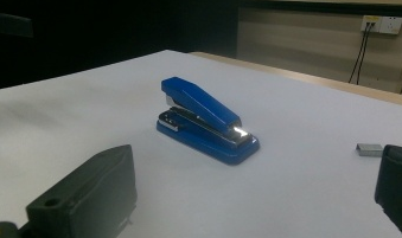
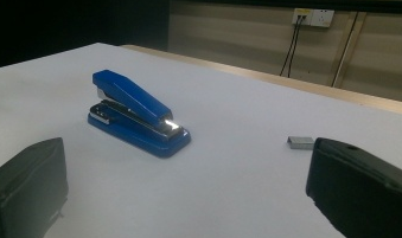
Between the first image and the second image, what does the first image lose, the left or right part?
Right
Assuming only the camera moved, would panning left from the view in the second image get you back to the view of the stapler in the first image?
Yes
